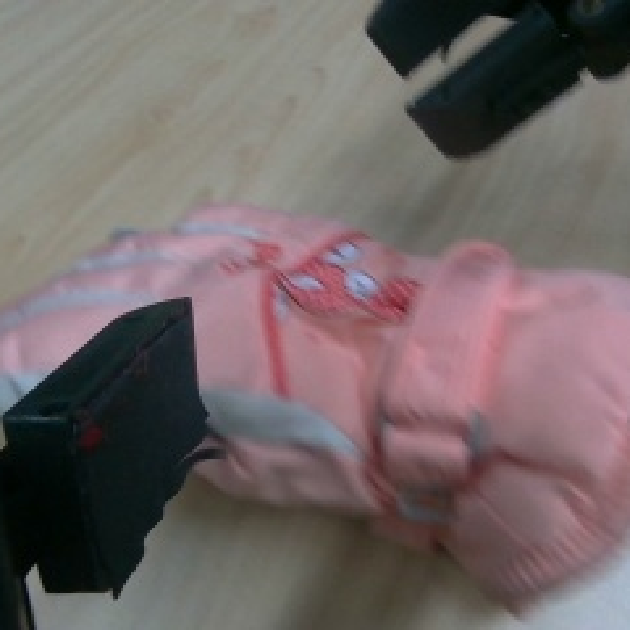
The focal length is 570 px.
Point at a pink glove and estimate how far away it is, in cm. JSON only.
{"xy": [416, 381], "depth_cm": 13.9}
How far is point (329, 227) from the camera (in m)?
0.196
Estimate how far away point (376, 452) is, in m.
0.143
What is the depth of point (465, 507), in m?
0.138
